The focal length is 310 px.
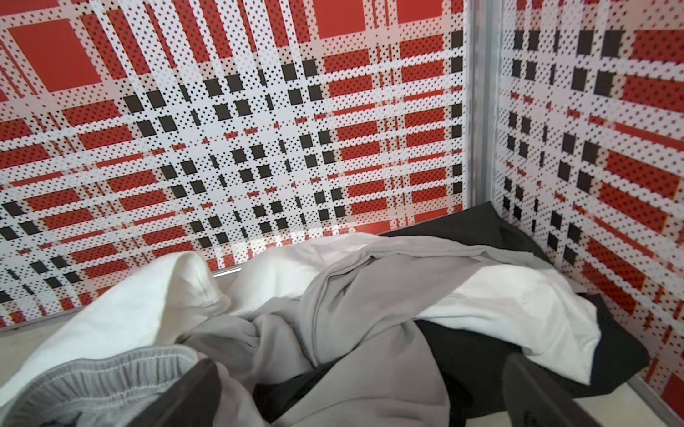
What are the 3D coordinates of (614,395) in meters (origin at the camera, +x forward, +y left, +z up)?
(0.266, -0.250, -0.156)

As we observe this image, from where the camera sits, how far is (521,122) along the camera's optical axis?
1.359 ft

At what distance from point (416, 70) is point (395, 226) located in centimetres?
26.3

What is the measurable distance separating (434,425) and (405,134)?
1.314ft

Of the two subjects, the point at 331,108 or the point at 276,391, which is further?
the point at 331,108

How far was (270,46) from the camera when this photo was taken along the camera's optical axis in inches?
16.91

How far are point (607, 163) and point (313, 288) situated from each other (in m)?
0.325

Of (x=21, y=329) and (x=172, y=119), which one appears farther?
(x=21, y=329)

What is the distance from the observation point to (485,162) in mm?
506

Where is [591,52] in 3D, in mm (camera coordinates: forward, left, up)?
(284, -251, 152)

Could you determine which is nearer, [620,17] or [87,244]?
[620,17]

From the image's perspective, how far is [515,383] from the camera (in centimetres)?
8.7

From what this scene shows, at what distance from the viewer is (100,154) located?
479mm

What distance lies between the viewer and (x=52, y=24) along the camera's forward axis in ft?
1.290

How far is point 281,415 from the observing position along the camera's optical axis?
221 mm

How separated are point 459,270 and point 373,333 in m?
0.132

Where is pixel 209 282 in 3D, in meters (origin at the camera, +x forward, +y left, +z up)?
(0.297, 0.121, -0.060)

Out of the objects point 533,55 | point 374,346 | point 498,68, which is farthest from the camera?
point 498,68

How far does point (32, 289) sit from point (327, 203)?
1.714ft

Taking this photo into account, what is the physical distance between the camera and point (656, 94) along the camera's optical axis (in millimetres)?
234

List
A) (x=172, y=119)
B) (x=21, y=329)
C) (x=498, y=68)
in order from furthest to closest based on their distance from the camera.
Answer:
(x=21, y=329) → (x=172, y=119) → (x=498, y=68)

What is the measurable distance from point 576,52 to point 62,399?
508mm

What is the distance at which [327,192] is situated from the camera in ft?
1.824
